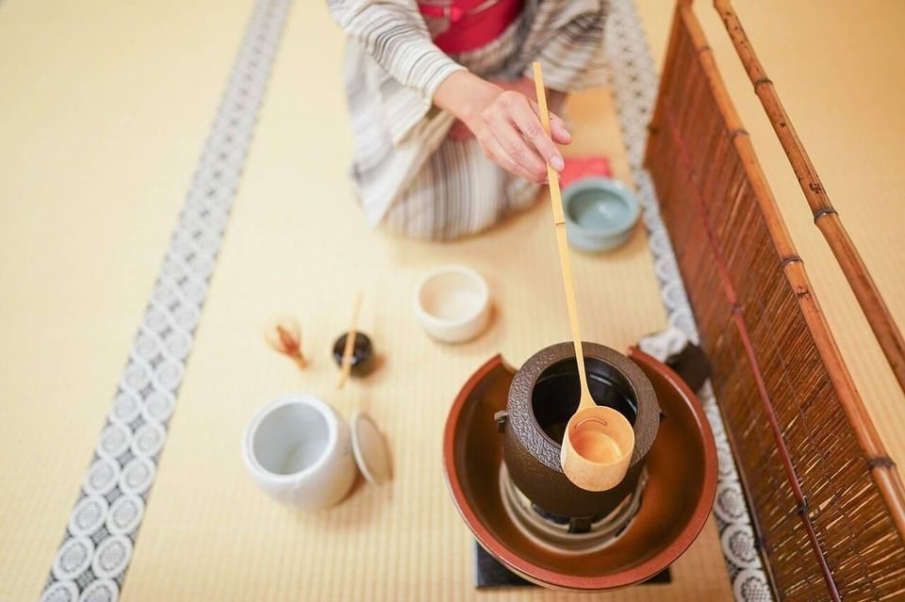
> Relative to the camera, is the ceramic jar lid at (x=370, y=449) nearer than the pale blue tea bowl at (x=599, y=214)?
yes
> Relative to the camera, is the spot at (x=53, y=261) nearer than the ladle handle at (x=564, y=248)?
no
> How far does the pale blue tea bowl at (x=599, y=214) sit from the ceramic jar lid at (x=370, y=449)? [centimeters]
Looks like 59.0 cm.
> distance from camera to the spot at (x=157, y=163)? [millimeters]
The camera is 1608 mm from the spot at (x=157, y=163).
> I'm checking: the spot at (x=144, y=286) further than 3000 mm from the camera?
no
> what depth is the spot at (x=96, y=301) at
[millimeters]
Roughly 1389 mm from the viewpoint.
